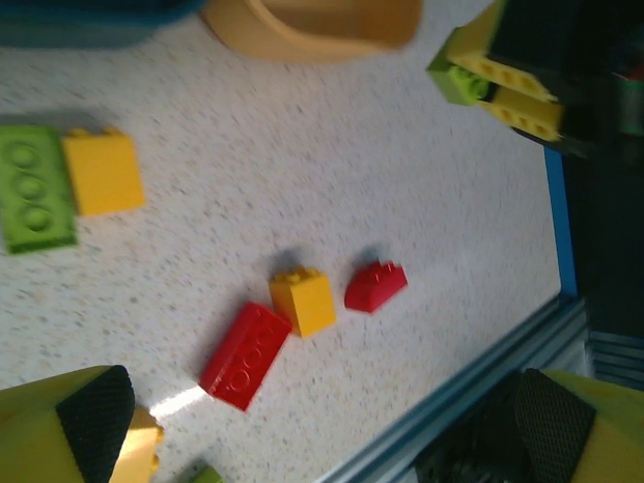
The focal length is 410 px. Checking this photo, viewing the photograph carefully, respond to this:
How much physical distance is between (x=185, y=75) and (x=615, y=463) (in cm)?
27.6

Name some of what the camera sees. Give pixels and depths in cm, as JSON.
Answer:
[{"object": "yellow brick", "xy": [102, 173], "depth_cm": 20.3}, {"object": "green brick", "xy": [30, 189], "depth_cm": 20.2}, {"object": "blue table rail", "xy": [474, 391], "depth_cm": 44.8}]

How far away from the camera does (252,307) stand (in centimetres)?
27.0

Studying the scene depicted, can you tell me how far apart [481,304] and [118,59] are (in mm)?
416

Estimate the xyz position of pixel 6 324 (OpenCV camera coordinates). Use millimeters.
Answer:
(-162, 43, 204)

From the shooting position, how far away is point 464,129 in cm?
43.8

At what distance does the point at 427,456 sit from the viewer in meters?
0.394

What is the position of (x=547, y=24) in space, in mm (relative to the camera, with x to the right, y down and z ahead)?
(99, -96, 177)

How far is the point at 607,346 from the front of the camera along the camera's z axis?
618 mm

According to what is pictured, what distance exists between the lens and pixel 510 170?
495 mm

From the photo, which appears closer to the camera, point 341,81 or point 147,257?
point 147,257

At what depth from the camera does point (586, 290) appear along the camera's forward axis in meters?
0.620

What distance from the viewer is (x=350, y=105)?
1.119 ft

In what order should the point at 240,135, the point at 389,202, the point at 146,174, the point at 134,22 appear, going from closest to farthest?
the point at 134,22
the point at 146,174
the point at 240,135
the point at 389,202

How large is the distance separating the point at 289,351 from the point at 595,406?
0.254 meters

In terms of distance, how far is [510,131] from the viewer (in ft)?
1.624

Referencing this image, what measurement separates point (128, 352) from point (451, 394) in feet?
1.081

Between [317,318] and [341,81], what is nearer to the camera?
[317,318]
